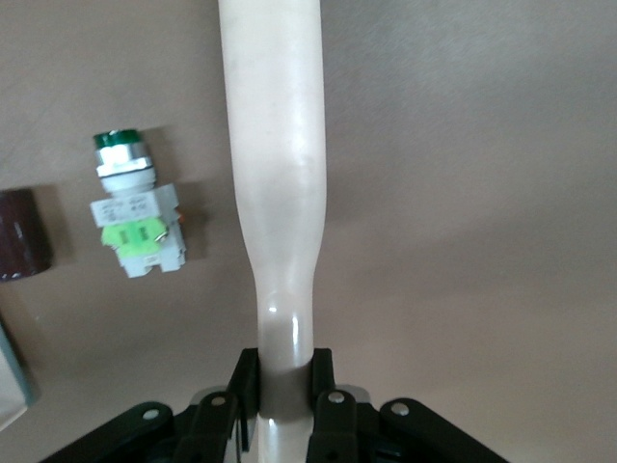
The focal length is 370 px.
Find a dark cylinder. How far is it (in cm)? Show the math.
Position in the image: (24, 241)
Edge pixels: (26, 188), (26, 276)
Size in the image = 276 - 188 = 88 px
Physical size ~ 5.1 cm
Depth = focal length * physical size / size in the image = 370 * 5.1 / 88 = 21.4 cm
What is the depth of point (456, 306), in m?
0.24
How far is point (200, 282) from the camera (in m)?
0.23
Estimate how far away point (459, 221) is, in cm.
22.1
